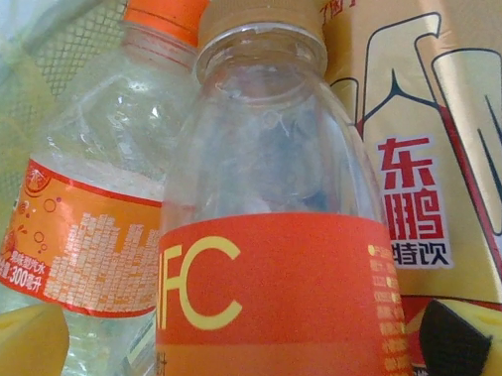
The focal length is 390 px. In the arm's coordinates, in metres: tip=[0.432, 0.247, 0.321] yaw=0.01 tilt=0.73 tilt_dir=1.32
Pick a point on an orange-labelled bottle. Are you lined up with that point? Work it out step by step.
Orange-labelled bottle: at (273, 313)
Where the gripper would land if it went straight down: (244, 323)
Offset right in the image: about 0.001 m
Offset up in the image: about 0.003 m
Image right, in the arm's axes = (cos(yaw), sin(yaw)) = (cos(0.01), sin(0.01)) = (1.000, 0.010)
Image up, in the arm's axes = (-sin(yaw), cos(yaw)) = (-0.010, 1.000)
Move = offset right * image right + offset up * image up = 0.001 * (1.000, 0.010) + 0.003 * (-0.010, 1.000) = (0.001, 0.003) m
Target = tip + move = (0.432, 0.247) + (0.001, 0.003) = (0.433, 0.250) m
Length of the move = sqrt(0.001^2 + 0.003^2) = 0.003 m
Lined up (within 0.02 m)? 0.003 < 0.02, so yes
